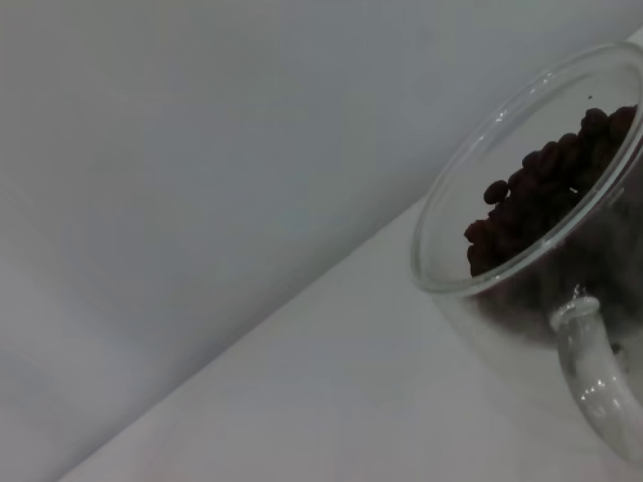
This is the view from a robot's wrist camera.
The z-distance from the camera to pixel column 212, row 66 is 45.3 centimetres.
The Euclidean distance from the coffee beans @ column 553, row 184 to pixel column 212, row 66 measures 26.7 centimetres.
Checking pixel column 381, row 468 against the coffee beans @ column 553, row 184, the one with less depth is the coffee beans @ column 553, row 184.
From the viewpoint of this photo, pixel column 534, row 429 is 27.4 centimetres away.
The z-distance from the camera to pixel column 103, row 10 is 43.8 centimetres.
A straight line from pixel column 313, row 370 to pixel column 381, row 468 would be 11.7 centimetres long.
Measured in 3D, the distance from pixel column 534, row 429 to pixel column 202, row 134 is 28.9 centimetres.
The vector from pixel column 286, row 136 to pixel column 103, row 10 has a length of 12.7 centimetres.
